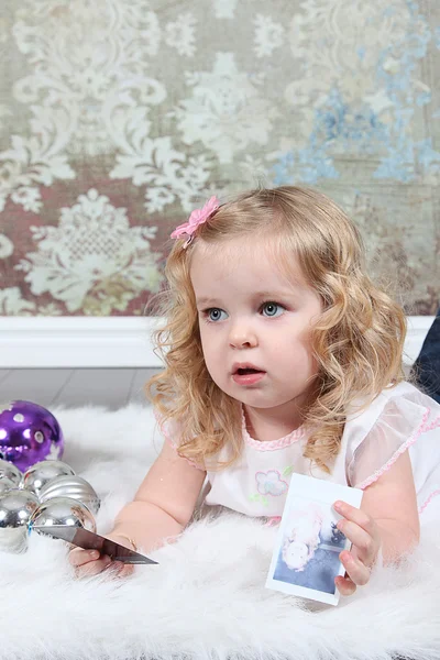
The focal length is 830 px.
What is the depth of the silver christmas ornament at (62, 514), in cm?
97.3
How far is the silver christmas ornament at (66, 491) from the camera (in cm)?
107.8
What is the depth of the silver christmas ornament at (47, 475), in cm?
117.1
